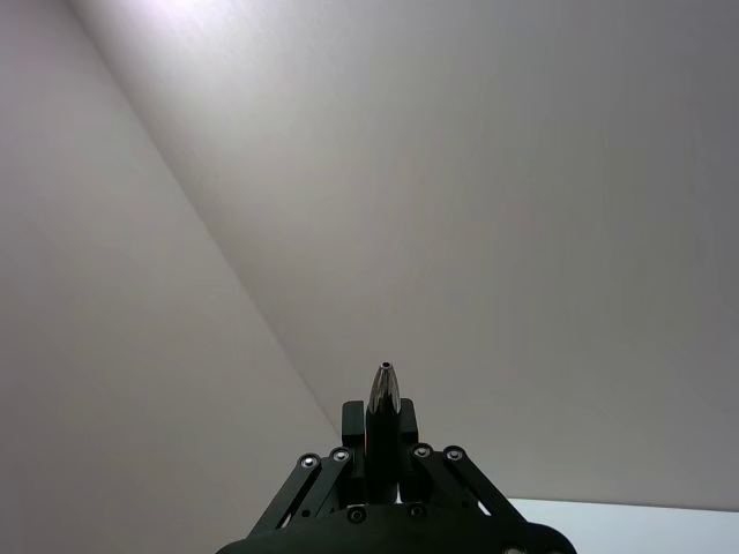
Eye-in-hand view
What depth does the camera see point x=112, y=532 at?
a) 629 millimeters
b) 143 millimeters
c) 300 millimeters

a

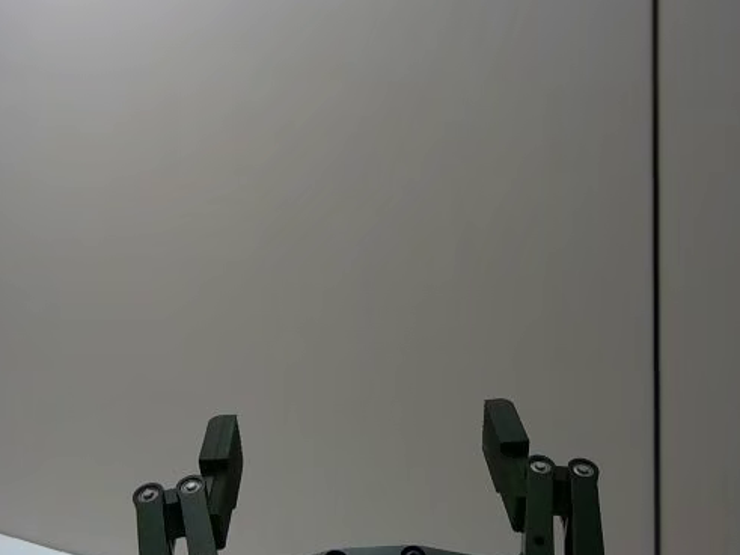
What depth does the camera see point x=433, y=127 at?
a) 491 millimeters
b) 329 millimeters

a

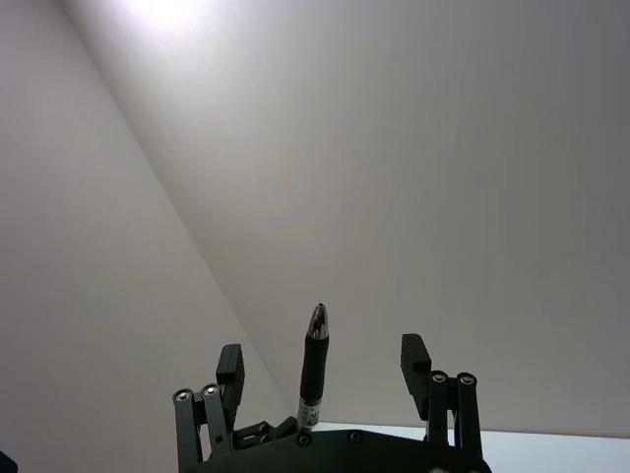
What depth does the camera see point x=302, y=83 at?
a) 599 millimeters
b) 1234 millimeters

a

